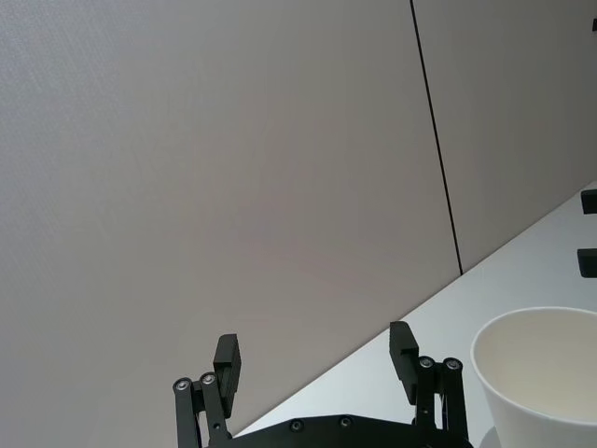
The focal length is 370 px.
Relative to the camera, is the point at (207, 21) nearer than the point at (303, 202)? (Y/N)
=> Y
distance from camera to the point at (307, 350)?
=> Approximately 37.6 cm
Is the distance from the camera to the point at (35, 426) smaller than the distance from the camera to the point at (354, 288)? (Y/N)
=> Y
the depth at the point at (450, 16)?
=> Approximately 41.9 cm
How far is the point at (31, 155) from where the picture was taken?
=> Approximately 24.8 cm
